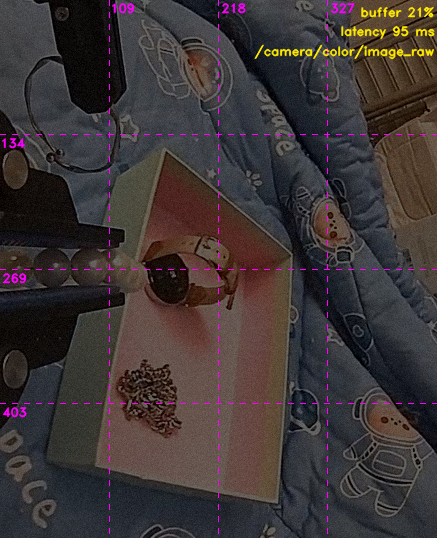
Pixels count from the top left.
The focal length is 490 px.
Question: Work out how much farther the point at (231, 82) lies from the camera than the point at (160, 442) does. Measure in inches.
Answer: roughly 5 in

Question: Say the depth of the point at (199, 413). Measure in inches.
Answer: roughly 13 in

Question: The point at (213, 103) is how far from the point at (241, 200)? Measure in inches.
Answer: roughly 4 in

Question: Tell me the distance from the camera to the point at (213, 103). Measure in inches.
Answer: roughly 17 in

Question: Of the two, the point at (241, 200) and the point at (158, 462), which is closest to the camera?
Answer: the point at (158, 462)

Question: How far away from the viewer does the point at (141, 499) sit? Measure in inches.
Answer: roughly 11 in

